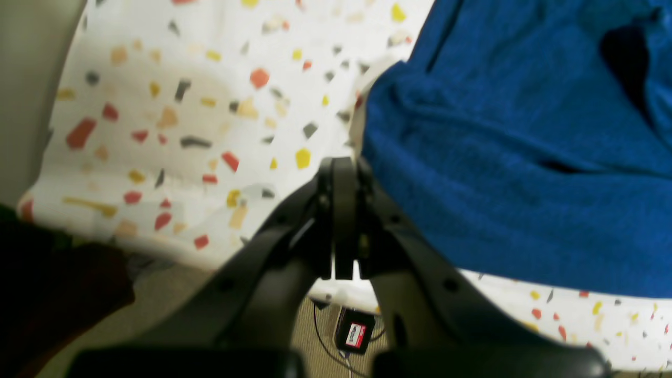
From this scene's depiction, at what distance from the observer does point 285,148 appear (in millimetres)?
197

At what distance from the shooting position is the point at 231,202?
194 millimetres

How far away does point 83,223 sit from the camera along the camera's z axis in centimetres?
16.4

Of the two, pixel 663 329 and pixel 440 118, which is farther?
pixel 663 329

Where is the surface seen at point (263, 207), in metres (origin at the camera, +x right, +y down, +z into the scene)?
(-0.054, 0.010, 0.198)

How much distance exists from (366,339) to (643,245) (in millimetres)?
887

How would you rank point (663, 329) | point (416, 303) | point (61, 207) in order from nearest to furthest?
point (416, 303) → point (61, 207) → point (663, 329)

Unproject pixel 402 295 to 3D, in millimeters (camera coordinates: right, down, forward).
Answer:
(16, 28, 77)

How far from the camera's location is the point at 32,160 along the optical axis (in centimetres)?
17.9

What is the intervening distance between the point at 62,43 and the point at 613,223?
1.347ft

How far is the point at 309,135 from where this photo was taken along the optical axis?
197 millimetres

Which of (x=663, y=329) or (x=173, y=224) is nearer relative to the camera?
(x=173, y=224)

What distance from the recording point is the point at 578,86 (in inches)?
8.29

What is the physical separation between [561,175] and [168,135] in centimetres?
28.3

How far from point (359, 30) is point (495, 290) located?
0.218 meters

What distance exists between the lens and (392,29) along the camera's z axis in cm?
19.5

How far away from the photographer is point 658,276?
23.0 cm

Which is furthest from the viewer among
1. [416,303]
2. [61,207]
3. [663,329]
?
[663,329]

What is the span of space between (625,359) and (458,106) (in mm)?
258

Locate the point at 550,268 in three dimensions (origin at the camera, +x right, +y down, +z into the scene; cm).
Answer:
(16.4, 6.0, 22.1)

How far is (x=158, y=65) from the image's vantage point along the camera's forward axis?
0.583ft

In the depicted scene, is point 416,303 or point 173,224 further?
point 173,224

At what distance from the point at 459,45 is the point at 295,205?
0.180 m
